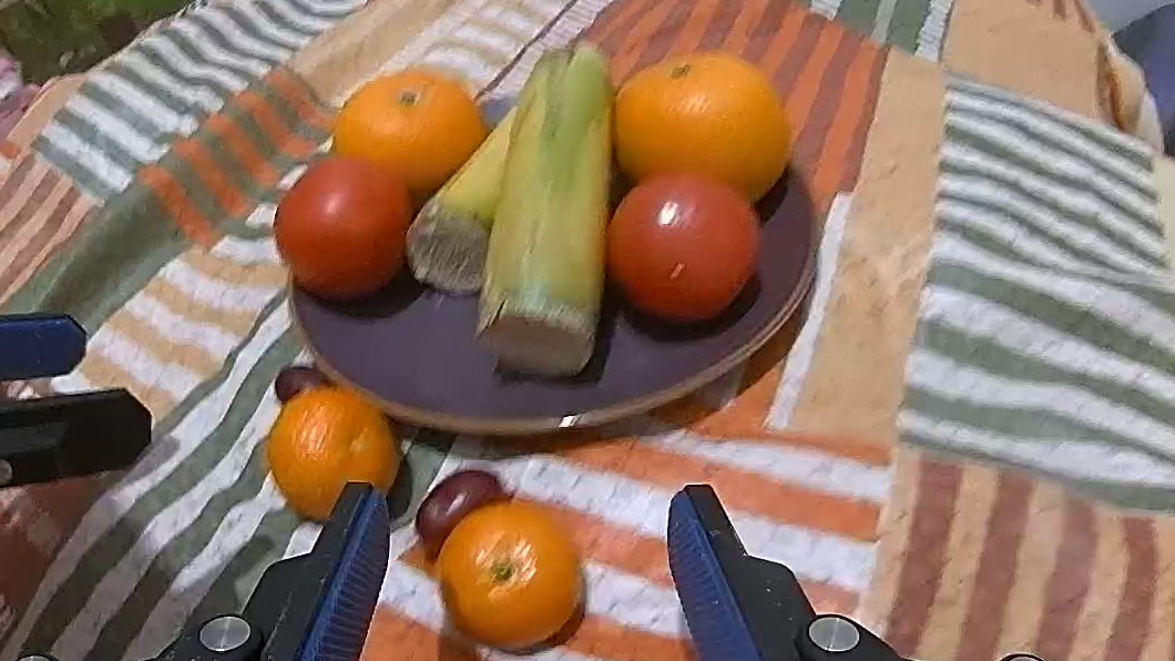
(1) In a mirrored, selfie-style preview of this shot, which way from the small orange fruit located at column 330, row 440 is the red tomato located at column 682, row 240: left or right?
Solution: Left.
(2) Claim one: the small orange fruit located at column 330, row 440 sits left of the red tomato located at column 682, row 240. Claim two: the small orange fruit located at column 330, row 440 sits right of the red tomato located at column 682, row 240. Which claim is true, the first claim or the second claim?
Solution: The first claim.
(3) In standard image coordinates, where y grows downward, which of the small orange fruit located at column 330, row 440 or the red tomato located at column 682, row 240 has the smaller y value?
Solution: The red tomato.
